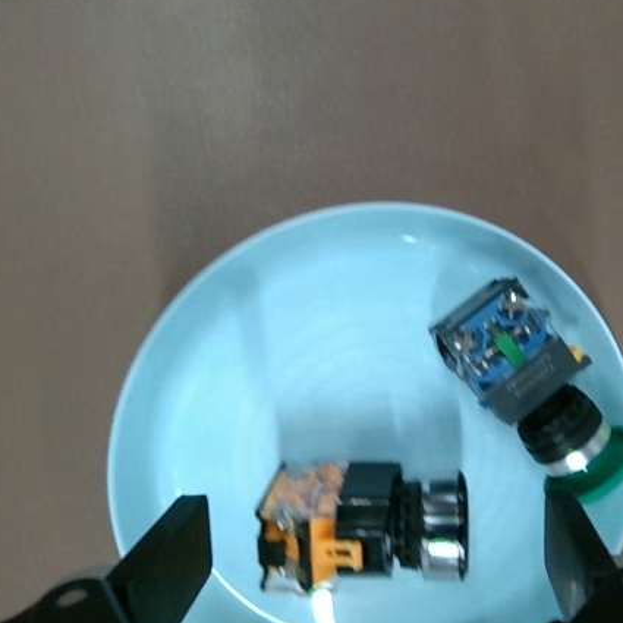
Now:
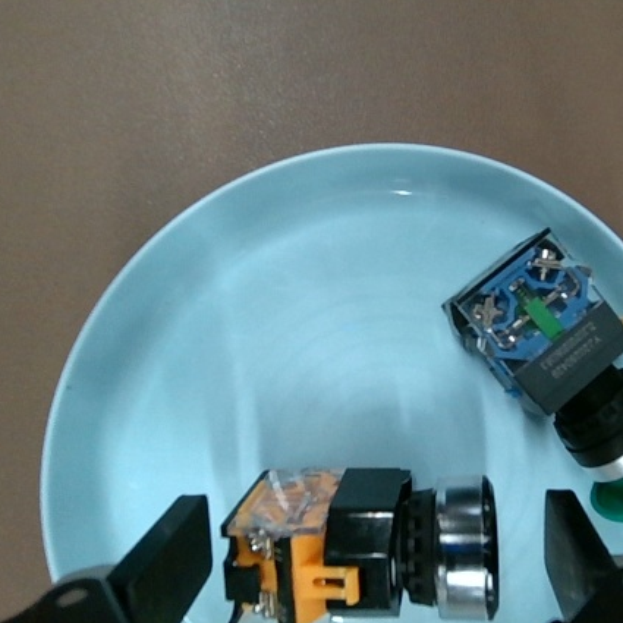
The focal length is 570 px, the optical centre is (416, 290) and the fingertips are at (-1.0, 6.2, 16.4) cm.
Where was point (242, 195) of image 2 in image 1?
[267, 243]
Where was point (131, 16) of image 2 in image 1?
[169, 81]
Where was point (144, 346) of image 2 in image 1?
[186, 363]
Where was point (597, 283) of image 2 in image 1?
[553, 321]
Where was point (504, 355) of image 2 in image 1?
[478, 379]
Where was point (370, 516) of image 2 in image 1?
[370, 502]
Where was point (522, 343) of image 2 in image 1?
[493, 369]
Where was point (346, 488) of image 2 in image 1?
[351, 480]
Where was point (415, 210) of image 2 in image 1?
[407, 251]
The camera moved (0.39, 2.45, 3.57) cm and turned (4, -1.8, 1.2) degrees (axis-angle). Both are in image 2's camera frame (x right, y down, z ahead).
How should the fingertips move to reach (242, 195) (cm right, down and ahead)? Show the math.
Same point in image 1: (267, 243)
Lens distortion: small
Without the rotation = (267, 243) rotated by (-4, 1.8, -1.2) degrees = (286, 286)
Parallax in y = 286 - 195 = 91 px
Pixels from centre = 286 - 290 = -4 px
Depth = (focal length · move down - pixels from centre · move ahead) / parallax = (570 · 2.45 - (-4) · 3.57) / 91 = (1396.5 - (-14.28)) / 91 = 1410.78 / 91 = 15.5 cm
Right of the camera = (x - centre x) · depth / focal length = (242 - 416) · 15.5 / 570 = -4.7 cm
Down from the camera = (y - centre y) · depth / focal length = (195 - 290) · 15.5 / 570 = -2.6 cm
Offset = (right, down, depth) - fingertips = (-4.7, -2.6, 15.5) - (-1.0, 6.2, 16.4) = (-3.7, -8.8, -0.9) cm
Between the fingers? no
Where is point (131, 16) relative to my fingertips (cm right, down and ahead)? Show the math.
Same point in image 1: (169, 81)
Lens distortion: small
Without the rotation = (169, 81) rotated by (-4, 1.8, -1.2) degrees = (191, 132)
Parallax in y = 132 - 16 = 116 px
Pixels from centre = 132 - 290 = -158 px
Depth = (focal length · move down - pixels from centre · move ahead) / parallax = (570 · 2.45 - (-158) · 3.57) / 116 = (1396.5 - (-564.06)) / 116 = 1960.56 / 116 = 16.9 cm
Right of the camera ≈ -8.6 cm
Down from the camera ≈ -8.2 cm
Offset = (right, down, depth) - fingertips = (-8.6, -8.2, 16.9) - (-1.0, 6.2, 16.4) = (-7.6, -14.4, 0.5) cm
Between the fingers? no
